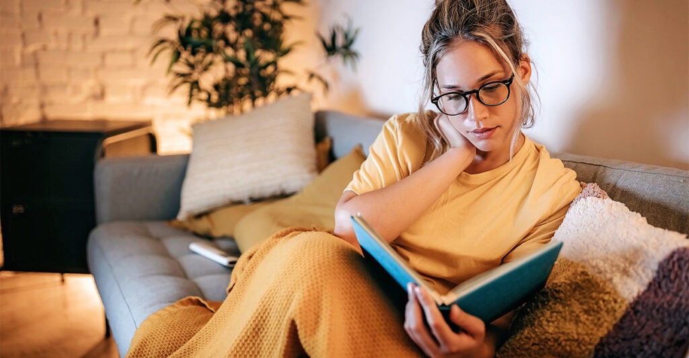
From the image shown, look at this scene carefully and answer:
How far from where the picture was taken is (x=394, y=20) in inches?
89.2

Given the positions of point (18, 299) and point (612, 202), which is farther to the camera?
point (18, 299)

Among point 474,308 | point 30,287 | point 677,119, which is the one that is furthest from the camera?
point 30,287

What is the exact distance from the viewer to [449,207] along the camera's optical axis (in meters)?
1.21

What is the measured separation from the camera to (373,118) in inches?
88.4

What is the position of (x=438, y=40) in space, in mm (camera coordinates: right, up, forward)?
(190, 280, 1157)

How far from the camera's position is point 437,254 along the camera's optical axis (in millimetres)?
1166

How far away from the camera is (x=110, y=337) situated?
2.20 metres

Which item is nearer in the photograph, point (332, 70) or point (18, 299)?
point (18, 299)

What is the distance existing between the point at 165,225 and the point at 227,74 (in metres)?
1.06

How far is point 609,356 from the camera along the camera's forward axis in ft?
2.64

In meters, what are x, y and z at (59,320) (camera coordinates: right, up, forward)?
(-1.15, -0.57, 2.32)

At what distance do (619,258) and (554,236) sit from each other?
17 cm

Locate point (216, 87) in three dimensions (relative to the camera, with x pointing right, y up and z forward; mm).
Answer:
(-647, 466, 2902)

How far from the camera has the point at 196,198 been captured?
85.4 inches

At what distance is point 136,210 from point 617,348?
1933 mm

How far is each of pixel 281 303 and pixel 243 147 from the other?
4.60 ft

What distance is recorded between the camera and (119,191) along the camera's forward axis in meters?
2.27

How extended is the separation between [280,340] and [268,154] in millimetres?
1350

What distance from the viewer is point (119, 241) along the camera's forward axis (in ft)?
6.46

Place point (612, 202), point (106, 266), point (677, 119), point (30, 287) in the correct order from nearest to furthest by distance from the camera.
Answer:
1. point (612, 202)
2. point (677, 119)
3. point (106, 266)
4. point (30, 287)

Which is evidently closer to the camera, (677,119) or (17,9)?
(677,119)

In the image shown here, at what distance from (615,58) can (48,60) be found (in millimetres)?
2937
